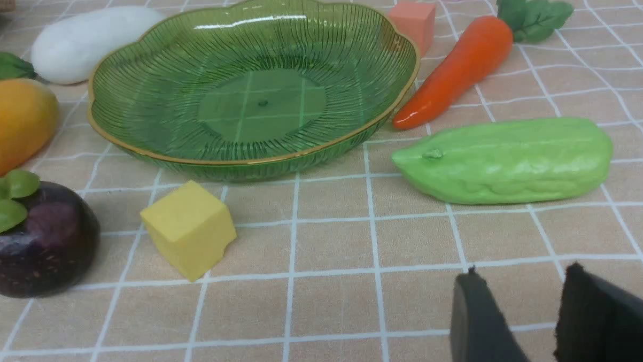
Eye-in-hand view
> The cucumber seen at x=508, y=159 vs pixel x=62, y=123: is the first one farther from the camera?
no
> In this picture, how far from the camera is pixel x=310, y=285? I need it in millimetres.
~265 mm
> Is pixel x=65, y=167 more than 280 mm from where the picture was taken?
yes
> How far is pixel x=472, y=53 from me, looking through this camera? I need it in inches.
~15.4 in
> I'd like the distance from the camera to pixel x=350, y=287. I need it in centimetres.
~26.2 cm
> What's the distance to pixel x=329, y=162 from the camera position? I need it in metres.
~0.343 m
